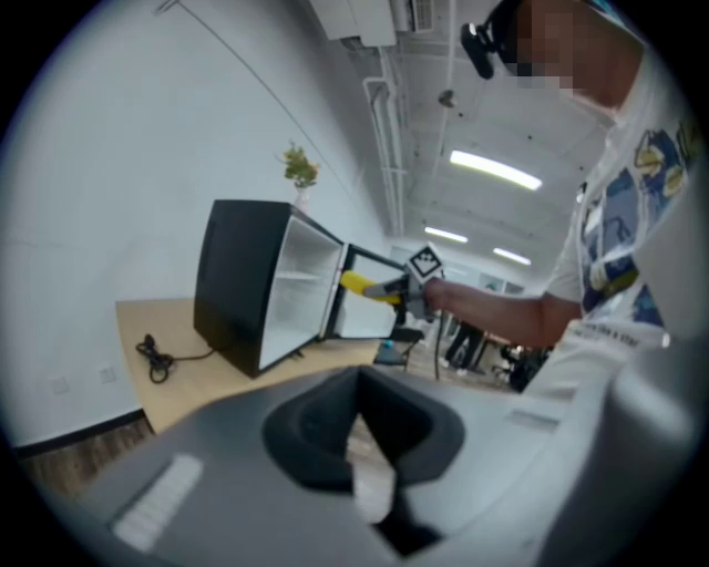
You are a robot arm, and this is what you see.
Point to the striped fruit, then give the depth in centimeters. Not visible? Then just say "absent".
absent
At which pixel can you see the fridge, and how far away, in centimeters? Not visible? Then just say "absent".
<239, 298>, 38 centimetres
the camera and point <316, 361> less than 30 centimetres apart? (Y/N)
N
